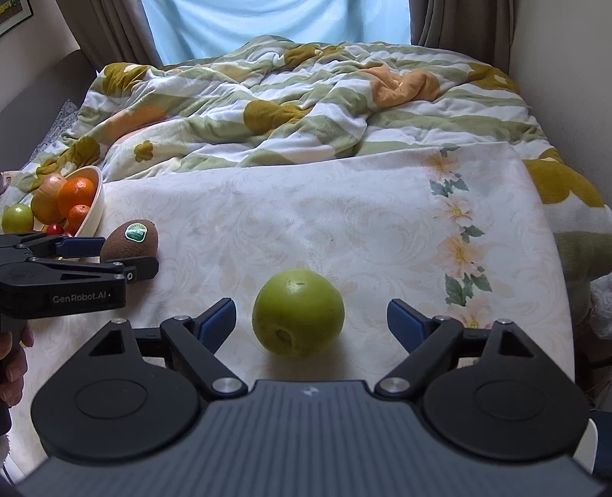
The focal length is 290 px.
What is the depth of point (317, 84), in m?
0.72
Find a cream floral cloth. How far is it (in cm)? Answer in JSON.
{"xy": [344, 229], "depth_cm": 21.7}
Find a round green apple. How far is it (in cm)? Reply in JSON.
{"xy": [298, 312], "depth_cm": 13.5}
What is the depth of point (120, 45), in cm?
96.0
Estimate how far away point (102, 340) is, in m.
0.07
